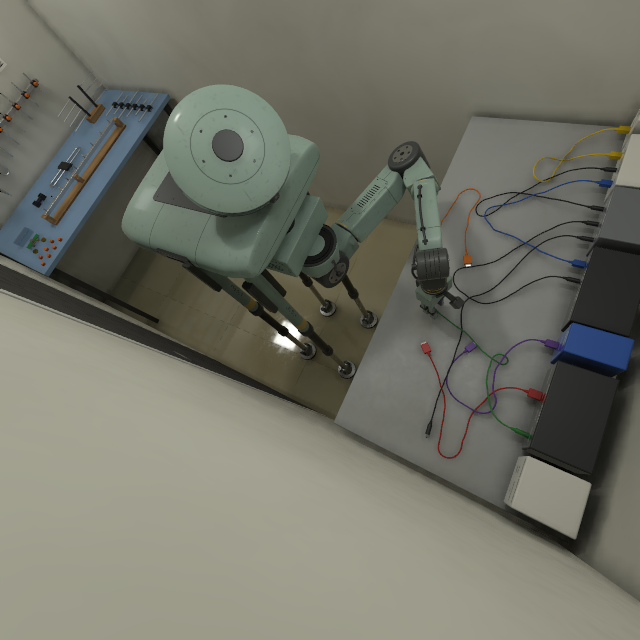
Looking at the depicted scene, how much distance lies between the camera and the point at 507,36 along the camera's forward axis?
101.5 cm

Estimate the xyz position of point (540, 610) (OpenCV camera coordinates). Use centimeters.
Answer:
(13.6, 17.9, 21.9)

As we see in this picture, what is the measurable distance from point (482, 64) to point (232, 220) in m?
0.96

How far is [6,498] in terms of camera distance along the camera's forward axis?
88 millimetres

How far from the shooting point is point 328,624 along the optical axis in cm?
10.1

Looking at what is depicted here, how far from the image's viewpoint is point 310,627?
0.10 meters

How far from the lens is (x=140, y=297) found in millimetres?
2575

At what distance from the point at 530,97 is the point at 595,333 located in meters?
0.82

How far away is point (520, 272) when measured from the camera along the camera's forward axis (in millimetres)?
1022

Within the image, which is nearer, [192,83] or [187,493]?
[187,493]

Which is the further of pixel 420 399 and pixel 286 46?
pixel 286 46

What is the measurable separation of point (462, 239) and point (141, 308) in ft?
7.33

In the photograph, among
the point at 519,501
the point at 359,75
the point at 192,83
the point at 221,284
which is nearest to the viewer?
the point at 519,501

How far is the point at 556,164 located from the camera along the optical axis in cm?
110.5

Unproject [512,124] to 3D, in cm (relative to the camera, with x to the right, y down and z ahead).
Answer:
(65.2, -66.3, 120.6)

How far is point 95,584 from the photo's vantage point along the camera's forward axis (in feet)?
0.25

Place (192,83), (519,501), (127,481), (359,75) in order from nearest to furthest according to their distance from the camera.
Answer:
(127,481), (519,501), (359,75), (192,83)

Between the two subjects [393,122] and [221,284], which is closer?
[221,284]

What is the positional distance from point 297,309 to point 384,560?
196.8 cm

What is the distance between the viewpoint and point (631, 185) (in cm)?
92.9

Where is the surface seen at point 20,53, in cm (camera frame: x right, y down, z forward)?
(-156.1, -138.9, 185.4)

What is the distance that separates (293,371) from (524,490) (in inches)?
53.97

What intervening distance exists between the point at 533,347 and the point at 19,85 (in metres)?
2.70
